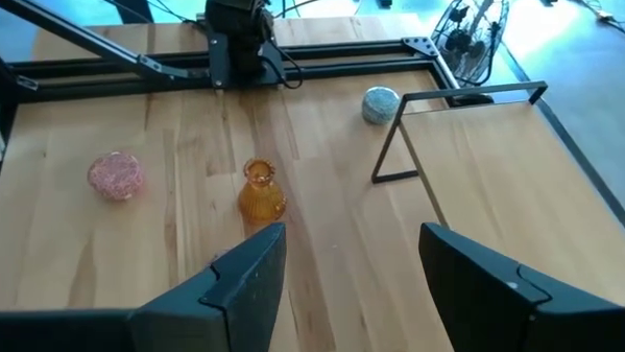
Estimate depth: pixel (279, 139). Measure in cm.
Approximately 55.5 centimetres.

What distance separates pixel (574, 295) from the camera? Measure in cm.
That's 5.9 centimetres.

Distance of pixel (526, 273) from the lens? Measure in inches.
Estimated at 2.7 inches.

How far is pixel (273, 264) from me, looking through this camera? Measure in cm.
Close to 8.9 centimetres.

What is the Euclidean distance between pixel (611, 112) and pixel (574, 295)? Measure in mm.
Just about 2537 millimetres.

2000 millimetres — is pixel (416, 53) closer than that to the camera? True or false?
True

